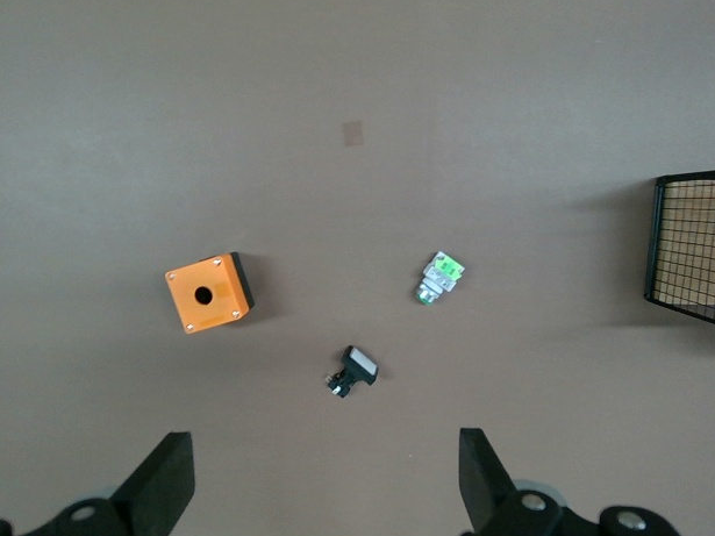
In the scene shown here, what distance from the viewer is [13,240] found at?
589 millimetres

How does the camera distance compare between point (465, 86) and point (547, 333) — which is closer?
point (465, 86)

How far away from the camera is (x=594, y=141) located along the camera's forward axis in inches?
21.87

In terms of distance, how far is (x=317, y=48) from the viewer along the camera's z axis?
54.7 cm

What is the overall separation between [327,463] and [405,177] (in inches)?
15.89

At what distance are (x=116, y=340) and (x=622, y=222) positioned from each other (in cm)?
68.2

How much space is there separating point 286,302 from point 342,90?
278mm

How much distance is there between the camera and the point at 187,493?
0.144m

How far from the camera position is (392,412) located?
0.612 meters

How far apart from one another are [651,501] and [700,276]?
32.9 cm

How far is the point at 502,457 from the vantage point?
61.8 cm

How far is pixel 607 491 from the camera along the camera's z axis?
62.1 centimetres

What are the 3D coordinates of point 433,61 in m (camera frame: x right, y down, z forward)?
(0.092, -0.252, 0.546)

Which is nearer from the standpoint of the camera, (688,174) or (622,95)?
(688,174)

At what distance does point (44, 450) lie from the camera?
2.071 feet

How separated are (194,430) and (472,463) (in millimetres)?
581

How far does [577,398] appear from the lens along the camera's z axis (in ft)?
1.978

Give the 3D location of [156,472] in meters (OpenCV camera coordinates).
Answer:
(-0.055, 0.056, 0.122)

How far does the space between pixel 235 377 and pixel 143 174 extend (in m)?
0.290

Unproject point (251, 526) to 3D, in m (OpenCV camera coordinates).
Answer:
(-0.152, 0.372, 0.642)
